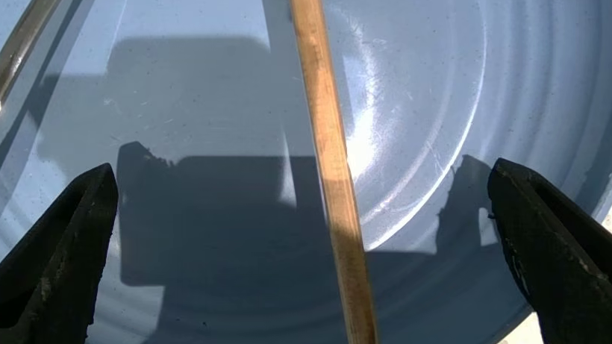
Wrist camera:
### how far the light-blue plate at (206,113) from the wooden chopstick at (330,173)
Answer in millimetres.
~50 mm

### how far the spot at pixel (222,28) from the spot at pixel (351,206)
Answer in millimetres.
~70 mm

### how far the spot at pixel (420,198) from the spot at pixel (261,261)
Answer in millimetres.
~50 mm

